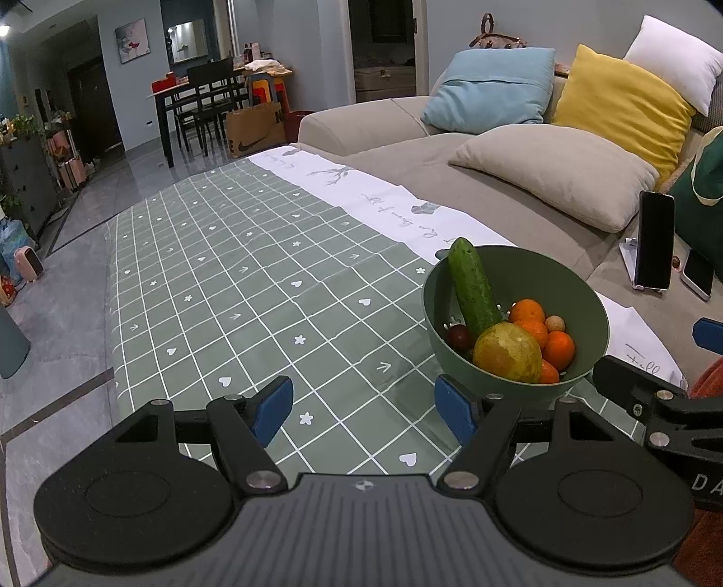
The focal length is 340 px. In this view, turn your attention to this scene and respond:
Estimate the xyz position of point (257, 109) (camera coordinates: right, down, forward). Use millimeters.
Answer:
(-823, -1488, 2217)

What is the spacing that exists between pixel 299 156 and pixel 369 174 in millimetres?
284

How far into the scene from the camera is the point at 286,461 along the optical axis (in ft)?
0.920

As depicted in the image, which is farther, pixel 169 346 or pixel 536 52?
pixel 536 52

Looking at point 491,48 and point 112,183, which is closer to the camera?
point 491,48

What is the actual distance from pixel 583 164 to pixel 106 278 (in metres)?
1.880

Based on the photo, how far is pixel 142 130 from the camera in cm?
347.9

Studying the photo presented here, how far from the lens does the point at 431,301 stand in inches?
13.77

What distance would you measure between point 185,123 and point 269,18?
1421 mm

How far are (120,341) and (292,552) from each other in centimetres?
50.3

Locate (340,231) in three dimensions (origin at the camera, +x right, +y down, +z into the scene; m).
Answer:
(-0.040, -0.119, 0.570)

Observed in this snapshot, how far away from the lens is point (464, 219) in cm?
57.8

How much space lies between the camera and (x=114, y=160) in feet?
11.614

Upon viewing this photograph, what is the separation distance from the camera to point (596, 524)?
0.127ft

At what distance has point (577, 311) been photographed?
324 mm

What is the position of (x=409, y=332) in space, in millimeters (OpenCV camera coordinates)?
(53, 36, 391)

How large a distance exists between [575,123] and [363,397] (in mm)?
983

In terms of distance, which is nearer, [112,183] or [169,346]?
[169,346]

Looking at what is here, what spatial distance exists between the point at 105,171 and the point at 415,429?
189.32 inches

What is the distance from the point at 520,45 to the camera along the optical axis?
3.079 ft

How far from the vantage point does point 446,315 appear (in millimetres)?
384

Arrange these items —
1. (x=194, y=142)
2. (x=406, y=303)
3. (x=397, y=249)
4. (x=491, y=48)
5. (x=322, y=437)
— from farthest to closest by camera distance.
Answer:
(x=194, y=142), (x=491, y=48), (x=397, y=249), (x=406, y=303), (x=322, y=437)

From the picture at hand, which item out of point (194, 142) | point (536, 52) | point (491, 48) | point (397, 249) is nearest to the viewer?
point (397, 249)
